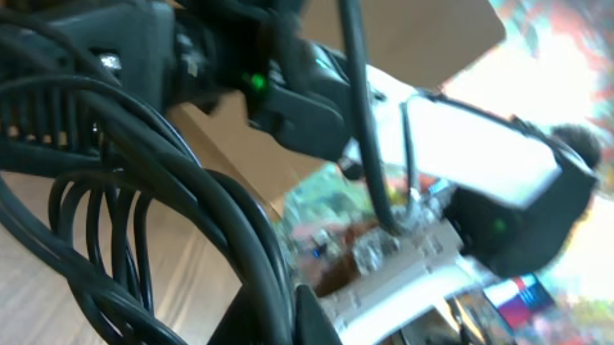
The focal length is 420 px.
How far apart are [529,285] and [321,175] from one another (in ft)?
5.30

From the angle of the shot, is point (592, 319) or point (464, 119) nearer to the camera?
point (464, 119)

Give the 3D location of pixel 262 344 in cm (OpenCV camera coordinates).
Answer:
(-0.8, 2.9, 7.1)

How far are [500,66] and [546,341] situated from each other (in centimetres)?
202.8

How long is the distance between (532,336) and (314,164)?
9.445 feet

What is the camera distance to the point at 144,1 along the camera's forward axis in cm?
13.3

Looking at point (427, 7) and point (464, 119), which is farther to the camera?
point (427, 7)

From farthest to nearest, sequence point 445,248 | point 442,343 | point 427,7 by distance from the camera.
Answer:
point 442,343
point 427,7
point 445,248

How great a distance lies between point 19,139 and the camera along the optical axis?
0.12 metres

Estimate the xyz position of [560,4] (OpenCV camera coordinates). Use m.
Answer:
(1.348, -0.898, 2.260)

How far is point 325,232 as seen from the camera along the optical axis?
2.79 meters

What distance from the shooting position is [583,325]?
301.8 cm

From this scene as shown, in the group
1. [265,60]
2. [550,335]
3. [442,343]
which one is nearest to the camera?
[265,60]

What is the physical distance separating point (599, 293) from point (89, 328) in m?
3.37

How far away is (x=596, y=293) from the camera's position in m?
2.92

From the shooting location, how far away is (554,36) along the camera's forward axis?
232.1 cm

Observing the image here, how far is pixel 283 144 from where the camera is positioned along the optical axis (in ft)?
0.85

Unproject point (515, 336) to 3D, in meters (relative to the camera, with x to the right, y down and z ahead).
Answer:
(1.479, 1.168, 3.086)

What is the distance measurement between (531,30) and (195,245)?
2346 millimetres

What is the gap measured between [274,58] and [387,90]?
0.08 meters

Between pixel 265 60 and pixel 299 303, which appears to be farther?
pixel 265 60

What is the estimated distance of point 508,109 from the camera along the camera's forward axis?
2.48 metres

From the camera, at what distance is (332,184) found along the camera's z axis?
8.804 ft
